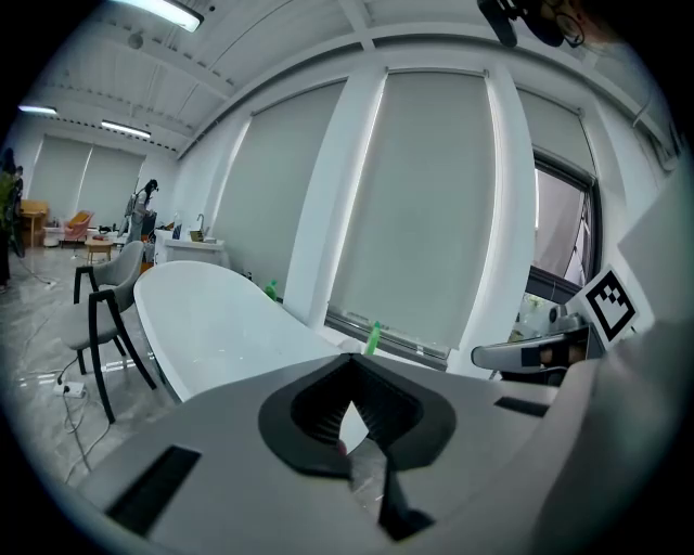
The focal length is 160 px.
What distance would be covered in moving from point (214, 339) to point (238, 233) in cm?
101.2

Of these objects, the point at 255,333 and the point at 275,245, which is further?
the point at 275,245

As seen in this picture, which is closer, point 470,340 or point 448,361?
point 470,340

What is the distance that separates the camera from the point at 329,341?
72.3cm

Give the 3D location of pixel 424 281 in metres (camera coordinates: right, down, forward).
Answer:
(0.383, 0.029, 0.774)

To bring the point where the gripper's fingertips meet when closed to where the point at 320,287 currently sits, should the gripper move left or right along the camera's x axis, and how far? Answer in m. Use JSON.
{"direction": "left", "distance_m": 0.158}

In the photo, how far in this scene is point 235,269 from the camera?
1.386m

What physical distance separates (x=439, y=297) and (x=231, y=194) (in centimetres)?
212.5

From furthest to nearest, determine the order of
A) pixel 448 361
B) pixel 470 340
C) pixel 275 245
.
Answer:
pixel 275 245, pixel 448 361, pixel 470 340

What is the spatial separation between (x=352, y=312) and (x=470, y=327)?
0.621 metres

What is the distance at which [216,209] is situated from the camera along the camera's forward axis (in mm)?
1569

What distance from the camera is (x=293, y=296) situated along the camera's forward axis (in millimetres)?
887

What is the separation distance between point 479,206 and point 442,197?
19.5 cm

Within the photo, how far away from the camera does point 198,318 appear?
2.572ft

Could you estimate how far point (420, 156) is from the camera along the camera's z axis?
0.757m

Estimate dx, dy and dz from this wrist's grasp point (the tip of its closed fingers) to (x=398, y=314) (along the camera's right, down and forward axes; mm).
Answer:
(258, 154, 716)

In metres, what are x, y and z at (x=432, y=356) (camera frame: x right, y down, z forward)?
(0.521, 0.500, 0.888)

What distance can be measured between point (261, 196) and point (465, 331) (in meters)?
1.747

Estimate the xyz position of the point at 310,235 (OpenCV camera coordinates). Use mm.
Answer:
(-196, -210, 838)

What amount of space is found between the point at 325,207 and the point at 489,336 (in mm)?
949

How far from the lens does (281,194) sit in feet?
3.818

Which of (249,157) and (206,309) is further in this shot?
(249,157)

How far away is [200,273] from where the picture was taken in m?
0.841

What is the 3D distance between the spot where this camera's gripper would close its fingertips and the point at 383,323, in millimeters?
798

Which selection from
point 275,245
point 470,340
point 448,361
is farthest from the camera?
point 275,245

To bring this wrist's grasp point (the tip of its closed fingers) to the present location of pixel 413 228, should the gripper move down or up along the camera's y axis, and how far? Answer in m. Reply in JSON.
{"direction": "up", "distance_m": 0.298}

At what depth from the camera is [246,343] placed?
894mm
